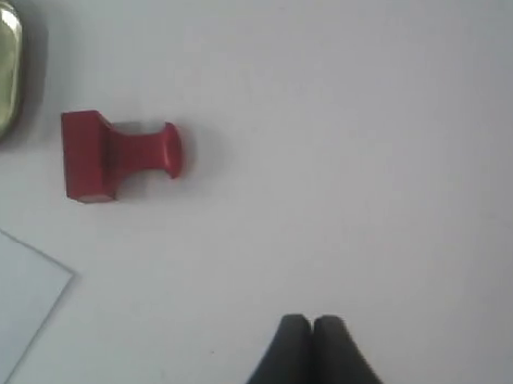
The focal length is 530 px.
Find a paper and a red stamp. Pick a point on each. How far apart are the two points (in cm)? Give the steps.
Paper: pixel (1, 315), depth ~ 28.4 cm
Red stamp: pixel (115, 156), depth ~ 27.7 cm
Offset in the image plane ~ 10.3 cm
Depth offset = 28.4 - 27.7 = 0.7 cm
Total distance = sqrt(offset in the image plane**2 + depth offset**2) = sqrt(10.3**2 + 0.7**2) = 10.3 cm
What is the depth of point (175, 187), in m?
0.289
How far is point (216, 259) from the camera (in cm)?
28.2
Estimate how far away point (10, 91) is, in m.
0.299
